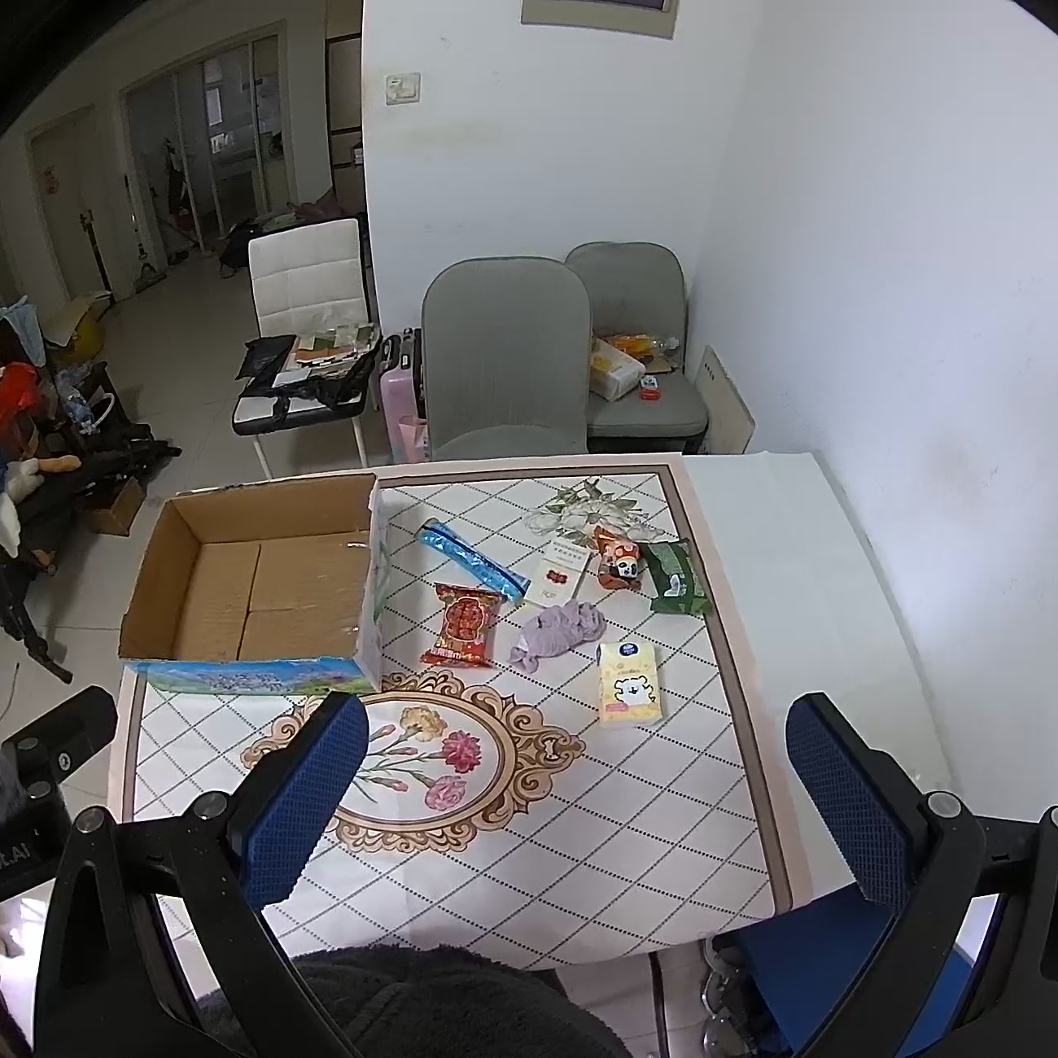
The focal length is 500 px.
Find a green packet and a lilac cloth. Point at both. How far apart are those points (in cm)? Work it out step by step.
Green packet: pixel (682, 592), depth ≈ 64.3 cm
Lilac cloth: pixel (555, 630), depth ≈ 60.2 cm
Gap in the image plane ≈ 16.9 cm
Depth gap = 64.3 − 60.2 = 4.1 cm
Distance = √(gap in the image plane² + depth gap²) = √(16.9² + 4.1²) = 17.4 cm
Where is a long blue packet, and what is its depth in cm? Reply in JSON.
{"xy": [433, 534], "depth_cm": 65.7}
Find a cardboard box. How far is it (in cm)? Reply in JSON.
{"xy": [256, 592], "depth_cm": 57.6}
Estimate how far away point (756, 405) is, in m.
1.100
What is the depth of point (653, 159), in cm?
103.5
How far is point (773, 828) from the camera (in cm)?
47.8
